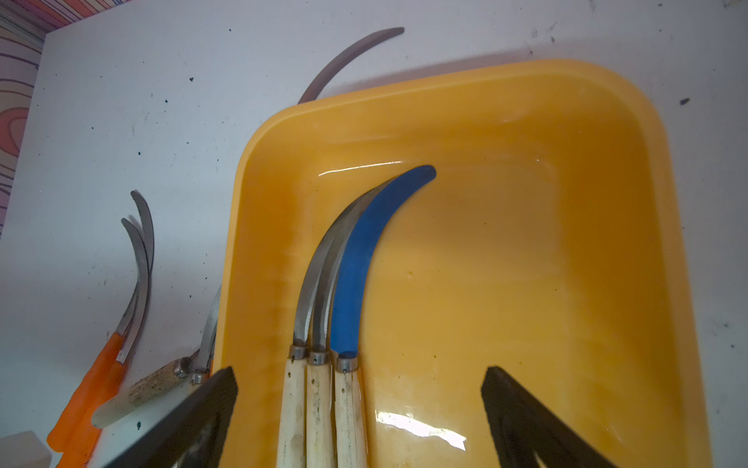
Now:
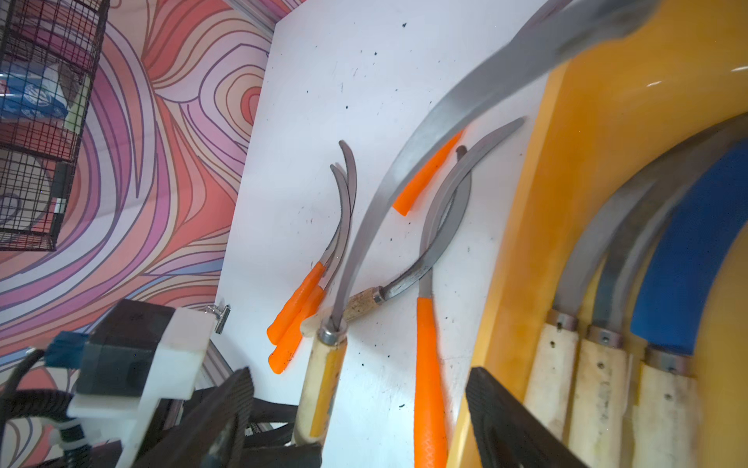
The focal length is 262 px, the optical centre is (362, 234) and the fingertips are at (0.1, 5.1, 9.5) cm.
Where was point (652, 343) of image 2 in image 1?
[339, 353]
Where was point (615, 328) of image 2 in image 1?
[323, 349]
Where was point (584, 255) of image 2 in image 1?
[305, 299]
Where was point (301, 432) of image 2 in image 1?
out of view
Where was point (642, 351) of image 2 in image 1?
[336, 361]
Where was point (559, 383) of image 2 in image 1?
[295, 404]
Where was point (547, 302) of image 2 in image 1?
[291, 338]
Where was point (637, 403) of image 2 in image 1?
[335, 400]
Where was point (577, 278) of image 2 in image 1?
[302, 317]
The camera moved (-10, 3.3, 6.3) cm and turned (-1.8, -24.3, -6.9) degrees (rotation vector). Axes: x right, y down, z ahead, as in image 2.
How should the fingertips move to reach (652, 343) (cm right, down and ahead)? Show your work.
In image 1: (339, 353)
Lens distortion: small
Without the rotation = (339, 353) rotated by (1.8, 24.3, 6.9) degrees = (438, 351)
Disparity in x = 438 - 652 = -214 px
Pixels from centre = 438 - 362 = 76 px
Depth = (focal length · move right - pixels from centre · move ahead) / disparity = (262 · (-10) - 76 · 6.3) / (-214) = (-2620 - 478.8) / (-214) = -3098.8 / (-214) = 14.5 cm
Right of the camera ≈ 16.2 cm
Down from the camera ≈ 5.7 cm
Offset = (right, down, depth) - fingertips = (16.2, 5.7, 14.5) - (0.1, 5.1, 9.5) = (16.1, 0.6, 5.0) cm
Between the fingers? no
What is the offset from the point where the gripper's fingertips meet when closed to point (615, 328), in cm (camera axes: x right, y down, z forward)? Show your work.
In image 1: (323, 349)
Lens distortion: small
Without the rotation = (323, 349) rotated by (1.8, 24.3, 6.9) degrees = (422, 342)
Disparity in x = 422 - 615 = -193 px
Pixels from centre = 422 - 362 = 60 px
Depth = (focal length · move right - pixels from centre · move ahead) / disparity = (262 · (-10) - 60 · 6.3) / (-193) = (-2620 - 378) / (-193) = -2998 / (-193) = 15.5 cm
Right of the camera ≈ 15.1 cm
Down from the camera ≈ 5.2 cm
Offset = (right, down, depth) - fingertips = (15.1, 5.2, 15.5) - (0.1, 5.1, 9.5) = (15.0, 0.1, 6.0) cm
Between the fingers? no
